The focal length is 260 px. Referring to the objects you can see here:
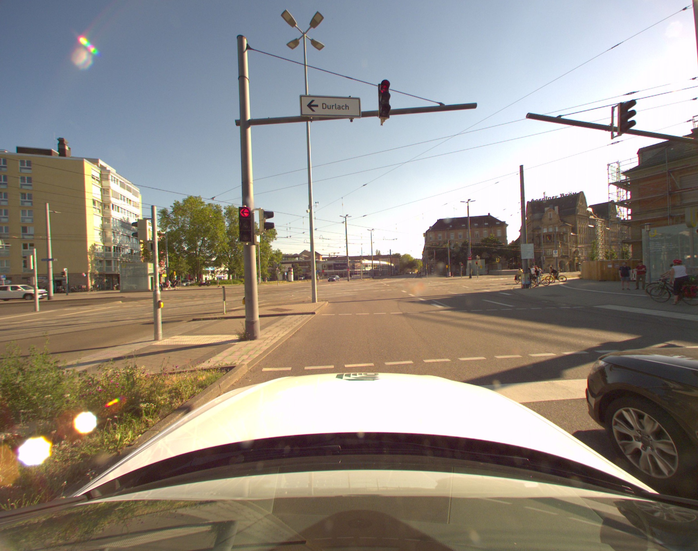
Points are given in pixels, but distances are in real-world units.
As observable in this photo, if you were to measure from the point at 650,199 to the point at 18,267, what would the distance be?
85475 millimetres

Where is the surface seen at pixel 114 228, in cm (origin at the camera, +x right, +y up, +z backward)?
(-4685, 879, -5098)

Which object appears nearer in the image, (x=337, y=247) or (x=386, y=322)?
(x=386, y=322)

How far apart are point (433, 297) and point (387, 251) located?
33193mm

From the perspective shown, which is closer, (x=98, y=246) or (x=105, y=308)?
(x=105, y=308)

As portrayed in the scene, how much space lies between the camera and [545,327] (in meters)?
7.27

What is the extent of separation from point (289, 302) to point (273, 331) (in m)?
8.16

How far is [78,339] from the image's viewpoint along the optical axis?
285 inches

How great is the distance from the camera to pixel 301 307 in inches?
466

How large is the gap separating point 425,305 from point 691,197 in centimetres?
3005

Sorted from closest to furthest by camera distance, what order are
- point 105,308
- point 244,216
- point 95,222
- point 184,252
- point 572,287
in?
point 244,216 < point 105,308 < point 572,287 < point 95,222 < point 184,252

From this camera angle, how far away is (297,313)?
1028 cm

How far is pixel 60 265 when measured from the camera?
4410cm

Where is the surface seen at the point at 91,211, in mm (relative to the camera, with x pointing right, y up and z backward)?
(-47000, 11053, -46836)

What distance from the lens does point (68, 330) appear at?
27.9 feet

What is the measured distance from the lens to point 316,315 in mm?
9889

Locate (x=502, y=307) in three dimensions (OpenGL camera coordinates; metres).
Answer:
(6.66, -1.49, -11.67)

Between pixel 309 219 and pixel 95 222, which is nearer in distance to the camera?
pixel 309 219

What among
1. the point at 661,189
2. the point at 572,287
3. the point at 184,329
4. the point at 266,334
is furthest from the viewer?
the point at 661,189

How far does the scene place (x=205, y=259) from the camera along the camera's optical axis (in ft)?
203

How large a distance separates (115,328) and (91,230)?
181ft

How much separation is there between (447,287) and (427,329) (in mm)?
19569

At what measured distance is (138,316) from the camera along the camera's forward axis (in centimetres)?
1175
